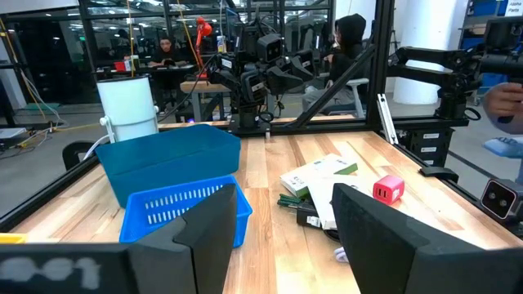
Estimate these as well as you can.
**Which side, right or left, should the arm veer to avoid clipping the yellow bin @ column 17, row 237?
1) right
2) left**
1) right

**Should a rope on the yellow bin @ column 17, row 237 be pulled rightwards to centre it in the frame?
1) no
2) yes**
2) yes

